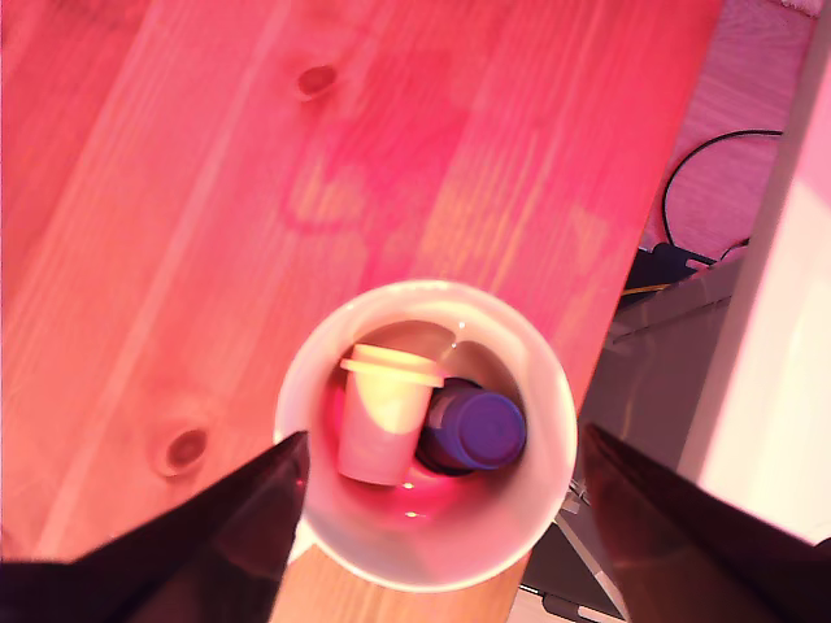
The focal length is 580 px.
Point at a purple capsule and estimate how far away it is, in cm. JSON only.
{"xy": [474, 432], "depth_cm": 17.7}
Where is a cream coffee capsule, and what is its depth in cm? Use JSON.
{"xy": [379, 413], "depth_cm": 17.6}
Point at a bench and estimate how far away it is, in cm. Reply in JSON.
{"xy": [196, 195], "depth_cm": 23.9}
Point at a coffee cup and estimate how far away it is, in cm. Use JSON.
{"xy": [552, 391], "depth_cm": 16.5}
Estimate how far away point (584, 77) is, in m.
0.25
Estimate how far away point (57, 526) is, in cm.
22.7
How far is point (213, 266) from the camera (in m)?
0.24
